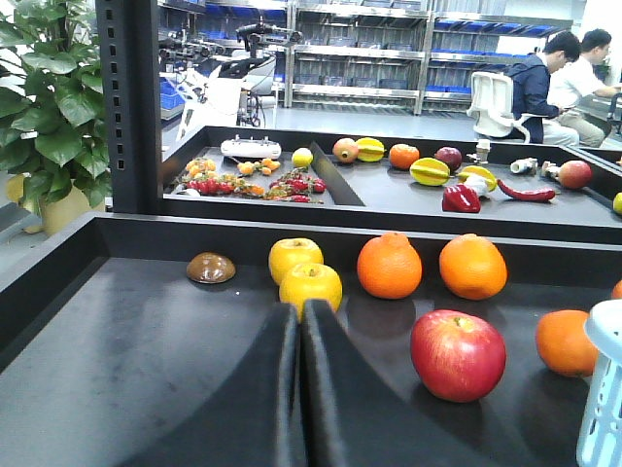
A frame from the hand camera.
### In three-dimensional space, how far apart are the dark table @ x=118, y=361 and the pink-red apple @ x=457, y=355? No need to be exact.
36 cm

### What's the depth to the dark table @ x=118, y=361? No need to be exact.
53 cm

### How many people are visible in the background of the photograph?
Two people

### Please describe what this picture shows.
A dark gripper extends over a black tabletop bearing various fruits, with a similar table of produce, a leafy plant and seated individuals beyond it.

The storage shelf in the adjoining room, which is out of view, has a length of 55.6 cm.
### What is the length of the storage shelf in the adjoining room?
55.6 cm

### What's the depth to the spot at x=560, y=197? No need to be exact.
131 cm

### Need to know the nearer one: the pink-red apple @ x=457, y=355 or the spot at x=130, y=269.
the pink-red apple @ x=457, y=355

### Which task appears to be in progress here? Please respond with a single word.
Grasping

